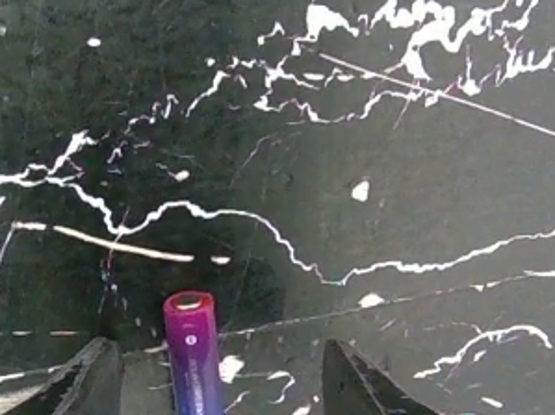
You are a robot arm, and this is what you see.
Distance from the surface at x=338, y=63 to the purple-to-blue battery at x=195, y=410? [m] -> Around 0.08 m.
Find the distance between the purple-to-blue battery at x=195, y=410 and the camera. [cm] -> Around 15 cm.
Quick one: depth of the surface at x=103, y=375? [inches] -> Around 5 in.
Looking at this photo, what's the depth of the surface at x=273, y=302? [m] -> Around 0.16 m.
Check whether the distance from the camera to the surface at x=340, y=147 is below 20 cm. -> Yes.
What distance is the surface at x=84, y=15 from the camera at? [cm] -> Around 13 cm.
